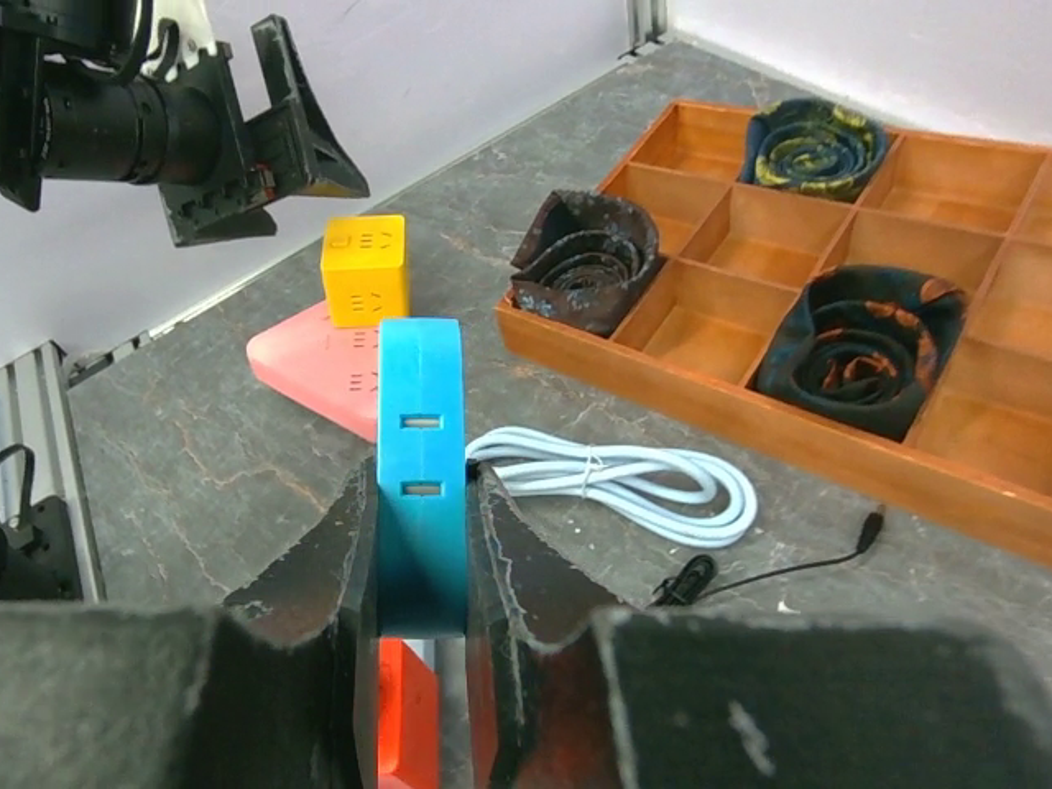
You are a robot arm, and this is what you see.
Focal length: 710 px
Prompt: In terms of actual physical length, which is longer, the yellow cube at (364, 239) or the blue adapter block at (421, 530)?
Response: the yellow cube

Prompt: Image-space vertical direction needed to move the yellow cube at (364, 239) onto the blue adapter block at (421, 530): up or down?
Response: down

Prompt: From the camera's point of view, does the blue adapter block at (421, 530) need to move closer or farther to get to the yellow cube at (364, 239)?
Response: farther

